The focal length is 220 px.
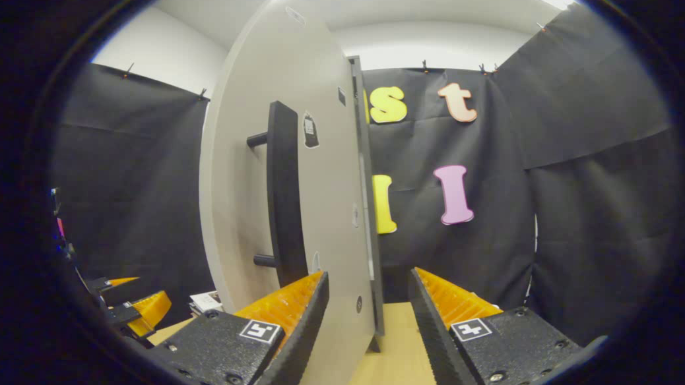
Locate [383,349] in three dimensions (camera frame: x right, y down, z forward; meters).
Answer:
(0.114, 0.571, 0.491)

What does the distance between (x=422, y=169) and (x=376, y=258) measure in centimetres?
68.5

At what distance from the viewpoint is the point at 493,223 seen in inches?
32.14

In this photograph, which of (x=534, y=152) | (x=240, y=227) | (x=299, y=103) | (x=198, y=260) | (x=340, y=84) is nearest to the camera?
(x=240, y=227)

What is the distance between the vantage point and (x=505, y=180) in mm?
801

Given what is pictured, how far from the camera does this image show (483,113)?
0.861m

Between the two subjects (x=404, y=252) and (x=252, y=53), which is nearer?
(x=252, y=53)

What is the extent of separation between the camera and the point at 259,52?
0.566 ft

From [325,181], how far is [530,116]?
1.031 meters

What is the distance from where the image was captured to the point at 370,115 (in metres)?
1.088

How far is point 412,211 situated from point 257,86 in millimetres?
917

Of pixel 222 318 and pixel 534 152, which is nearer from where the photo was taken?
pixel 222 318

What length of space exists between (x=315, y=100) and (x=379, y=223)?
811 mm

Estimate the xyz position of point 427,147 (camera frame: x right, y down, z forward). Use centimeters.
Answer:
(42.4, -25.8, 97.3)

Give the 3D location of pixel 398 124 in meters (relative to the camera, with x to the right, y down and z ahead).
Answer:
(0.294, -0.413, 1.041)

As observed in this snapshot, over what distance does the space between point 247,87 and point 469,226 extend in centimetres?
102.7

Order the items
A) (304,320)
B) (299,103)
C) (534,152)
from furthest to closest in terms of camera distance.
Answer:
(534,152), (299,103), (304,320)

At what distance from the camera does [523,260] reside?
72.7cm

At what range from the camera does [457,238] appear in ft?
2.875

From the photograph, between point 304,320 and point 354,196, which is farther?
point 354,196

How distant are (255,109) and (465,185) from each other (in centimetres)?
97.2

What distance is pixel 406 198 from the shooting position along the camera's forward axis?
979 millimetres

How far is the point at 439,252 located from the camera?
89.7 cm
